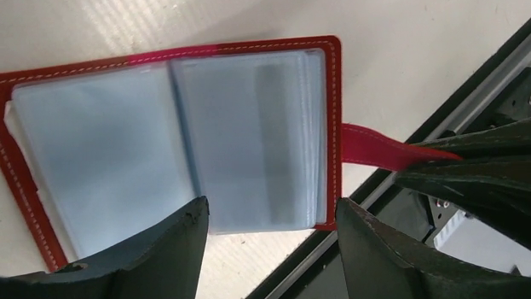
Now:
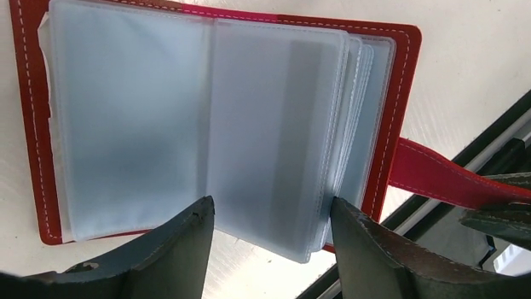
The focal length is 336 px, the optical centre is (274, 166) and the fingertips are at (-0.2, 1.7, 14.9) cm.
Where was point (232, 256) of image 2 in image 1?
[209, 246]
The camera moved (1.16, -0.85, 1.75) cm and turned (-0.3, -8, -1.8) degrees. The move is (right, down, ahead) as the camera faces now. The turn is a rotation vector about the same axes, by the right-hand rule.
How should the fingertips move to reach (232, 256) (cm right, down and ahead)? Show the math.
Same point in image 1: (209, 246)
Lens distortion: small
Without the rotation = (209, 246) rotated by (0.3, 8, 1.8) degrees = (254, 241)
Shift in x = 254 - 232 = 22 px
Pixels from centre = 254 - 274 = -20 px
Depth = (focal length × move right - pixels from centre × move ahead) / shift = (336 × 1.16 - (-20) × 1.75) / 22 = (389.76 - (-35)) / 22 = 424.76 / 22 = 19.3 cm
Right of the camera = (x - centre x) × depth / focal length = (232 - 274) × 19.3 / 336 = -2.4 cm
Down from the camera = (y - centre y) × depth / focal length = (256 - 166) × 19.3 / 336 = 5.2 cm
From the fingertips = (right, down, depth) - fingertips = (-2.4, 5.2, 19.3) - (-0.2, 1.7, 14.9) = (-2.2, 3.5, 4.4) cm
Between the fingers? no
